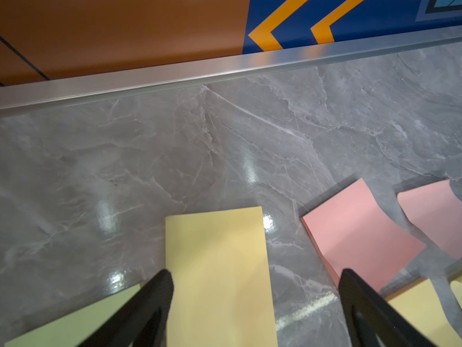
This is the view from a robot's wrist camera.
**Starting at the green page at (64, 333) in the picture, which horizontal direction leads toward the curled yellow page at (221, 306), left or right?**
right

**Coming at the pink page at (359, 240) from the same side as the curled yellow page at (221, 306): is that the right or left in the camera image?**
left

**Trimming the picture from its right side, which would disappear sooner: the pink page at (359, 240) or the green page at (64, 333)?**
the pink page

